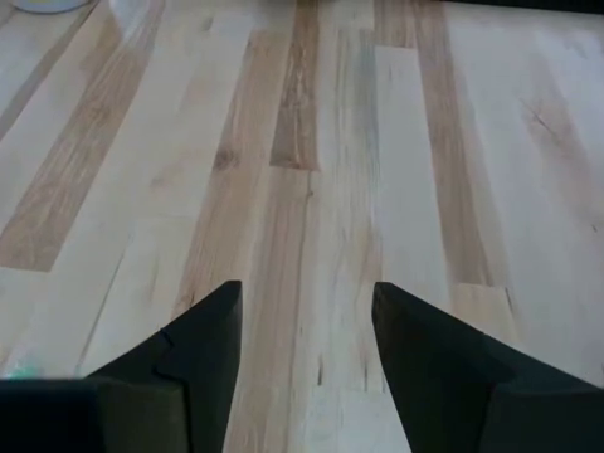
What's the distance from my viewpoint to the point at 459,186? Roughly is fine.
~33 centimetres.
Kindly provide the distance between the point at 156,161 and the point at 459,186. Roughly is fine.
~24 centimetres.
In this image, which is closer: the point at 156,161 or the point at 493,306?
The point at 493,306.
